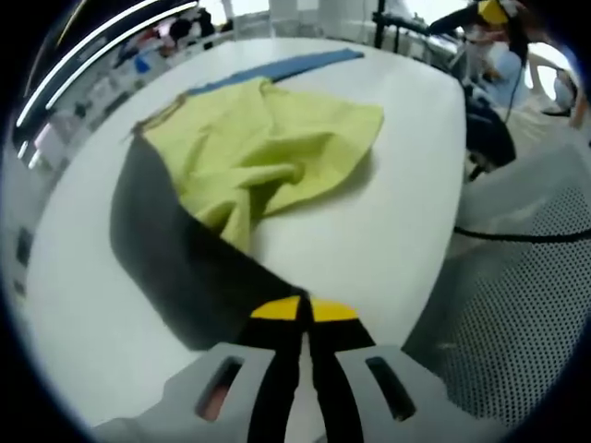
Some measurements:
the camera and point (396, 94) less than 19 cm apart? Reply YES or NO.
NO
